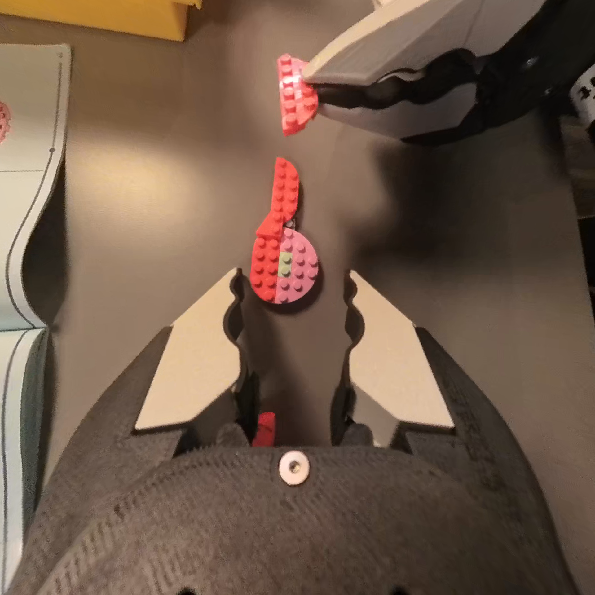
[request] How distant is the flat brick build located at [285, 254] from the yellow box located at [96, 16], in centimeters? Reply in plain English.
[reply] The segment joining the yellow box located at [96, 16] and the flat brick build located at [285, 254] has a length of 20 centimeters.
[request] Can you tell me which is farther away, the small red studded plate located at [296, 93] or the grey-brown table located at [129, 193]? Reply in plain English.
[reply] In this photo, of the small red studded plate located at [296, 93] and the grey-brown table located at [129, 193], the more distant one is the grey-brown table.
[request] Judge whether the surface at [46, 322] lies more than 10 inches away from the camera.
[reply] no
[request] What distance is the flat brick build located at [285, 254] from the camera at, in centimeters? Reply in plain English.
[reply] The depth of the flat brick build located at [285, 254] is 15 centimeters.
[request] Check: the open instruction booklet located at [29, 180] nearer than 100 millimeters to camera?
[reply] no
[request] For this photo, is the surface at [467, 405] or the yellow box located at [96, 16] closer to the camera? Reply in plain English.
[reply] Of the surface at [467, 405] and the yellow box located at [96, 16], the lower depth value goes to the surface at [467, 405].
